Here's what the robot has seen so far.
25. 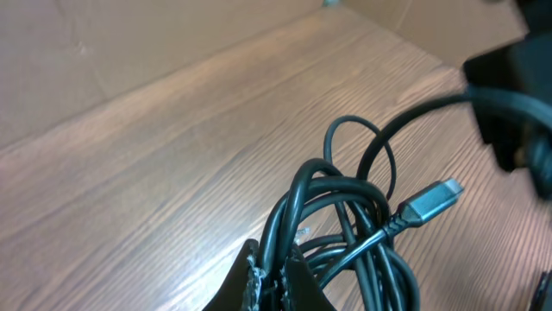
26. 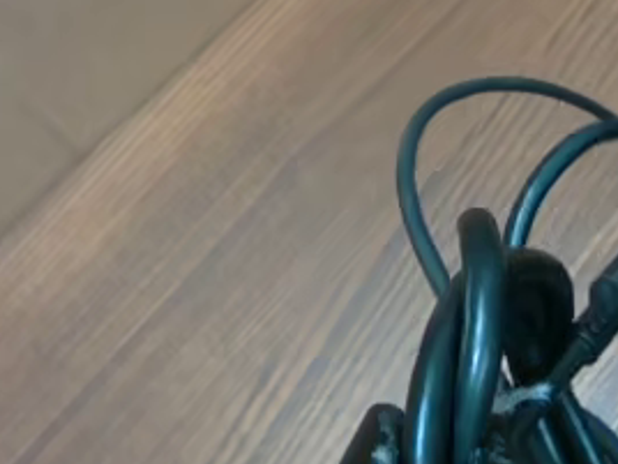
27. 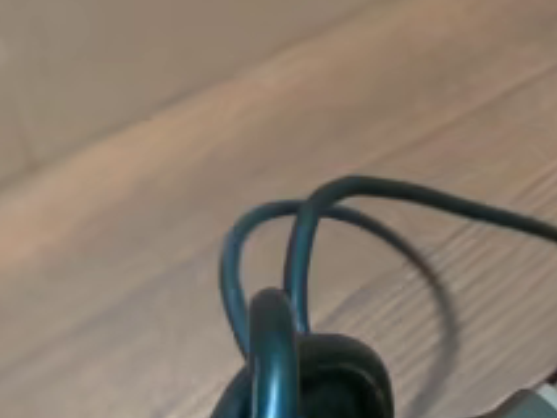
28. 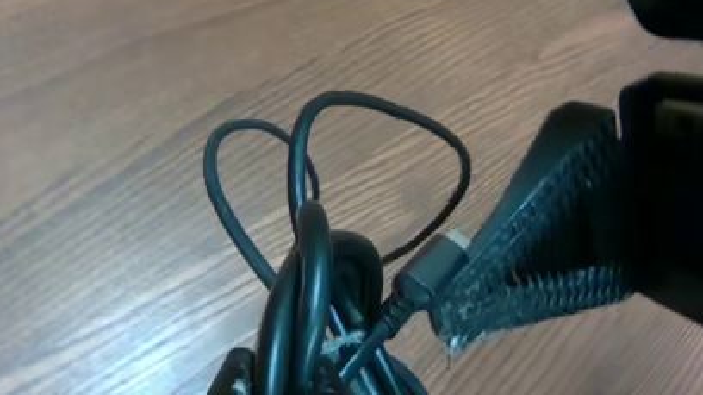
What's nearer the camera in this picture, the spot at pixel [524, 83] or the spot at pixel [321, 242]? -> spot at pixel [321, 242]
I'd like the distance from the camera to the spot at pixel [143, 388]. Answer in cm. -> 37.3
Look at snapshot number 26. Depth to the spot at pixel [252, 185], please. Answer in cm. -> 55.7
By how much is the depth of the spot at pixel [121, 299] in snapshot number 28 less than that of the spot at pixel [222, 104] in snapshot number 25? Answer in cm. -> 17.3
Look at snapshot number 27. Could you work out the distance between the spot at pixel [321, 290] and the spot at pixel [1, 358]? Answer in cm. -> 22.0
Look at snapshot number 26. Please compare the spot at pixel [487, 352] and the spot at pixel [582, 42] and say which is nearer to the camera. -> spot at pixel [487, 352]
